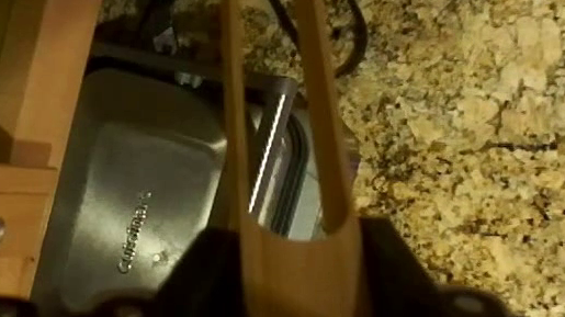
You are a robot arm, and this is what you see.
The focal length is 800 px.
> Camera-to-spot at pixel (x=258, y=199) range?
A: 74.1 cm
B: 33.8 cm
A
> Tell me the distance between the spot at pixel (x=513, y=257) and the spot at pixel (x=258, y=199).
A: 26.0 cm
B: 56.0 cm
A
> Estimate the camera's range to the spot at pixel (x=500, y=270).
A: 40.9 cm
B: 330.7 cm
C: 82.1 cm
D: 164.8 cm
C
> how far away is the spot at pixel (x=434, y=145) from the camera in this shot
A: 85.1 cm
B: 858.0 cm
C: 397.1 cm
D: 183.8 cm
A
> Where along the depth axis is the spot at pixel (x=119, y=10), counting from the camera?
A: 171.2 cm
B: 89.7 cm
B
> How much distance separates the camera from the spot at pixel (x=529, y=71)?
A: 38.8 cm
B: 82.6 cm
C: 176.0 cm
B
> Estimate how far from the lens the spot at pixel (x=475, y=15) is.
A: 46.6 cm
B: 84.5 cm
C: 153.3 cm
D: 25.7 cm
B
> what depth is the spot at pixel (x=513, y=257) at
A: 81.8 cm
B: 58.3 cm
A
